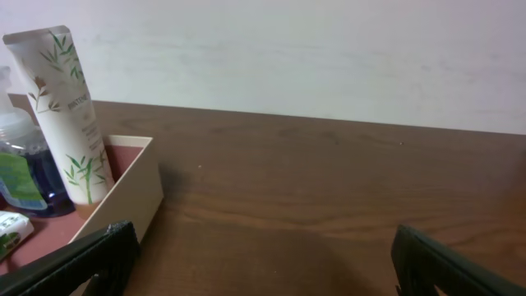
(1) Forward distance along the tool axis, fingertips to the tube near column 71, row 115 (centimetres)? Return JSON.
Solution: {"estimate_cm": 18}
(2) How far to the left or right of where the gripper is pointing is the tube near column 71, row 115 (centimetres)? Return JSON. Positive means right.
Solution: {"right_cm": -19}
